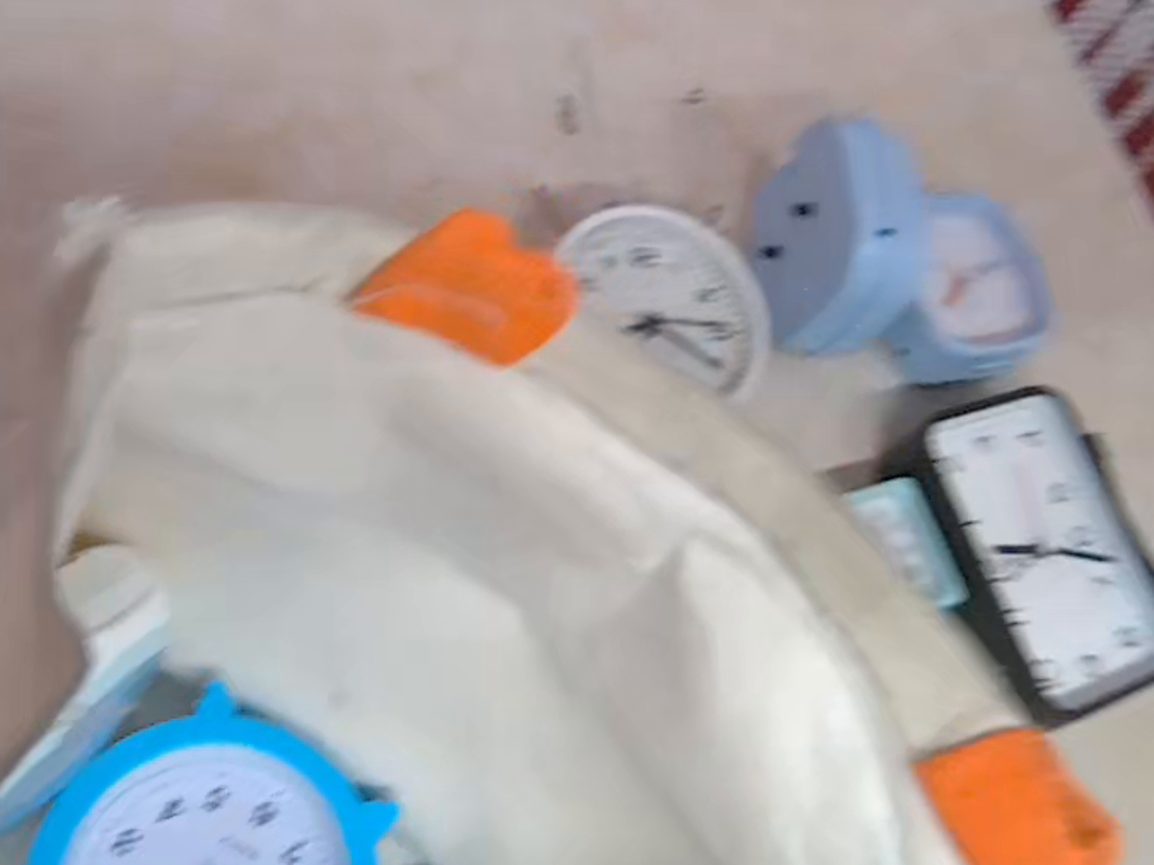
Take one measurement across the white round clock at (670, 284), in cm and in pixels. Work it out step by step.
Physical size ≈ 9.8 cm
Endpoints: (582, 221), (766, 353)
Size in the image = √((766 - 582)² + (353 - 221)²) = 226 px
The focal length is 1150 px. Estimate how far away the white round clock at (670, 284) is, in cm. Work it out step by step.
Depth = focal length × physical size / size in the image = 1150 × 9.8 / 226 = 49.9 cm
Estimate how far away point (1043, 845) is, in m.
0.266
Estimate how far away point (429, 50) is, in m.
0.570
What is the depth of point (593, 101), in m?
0.595
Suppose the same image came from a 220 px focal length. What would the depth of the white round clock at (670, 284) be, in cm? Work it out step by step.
Depth = focal length × physical size / size in the image = 220 × 9.8 / 226 = 9.5 cm
